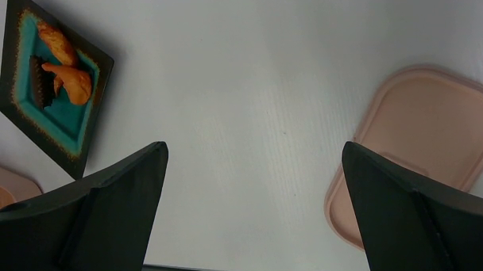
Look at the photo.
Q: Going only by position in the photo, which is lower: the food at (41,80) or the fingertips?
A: the fingertips
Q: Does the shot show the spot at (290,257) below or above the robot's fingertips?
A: below
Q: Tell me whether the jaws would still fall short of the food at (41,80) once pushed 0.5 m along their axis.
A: nope
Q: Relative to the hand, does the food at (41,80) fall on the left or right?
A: left
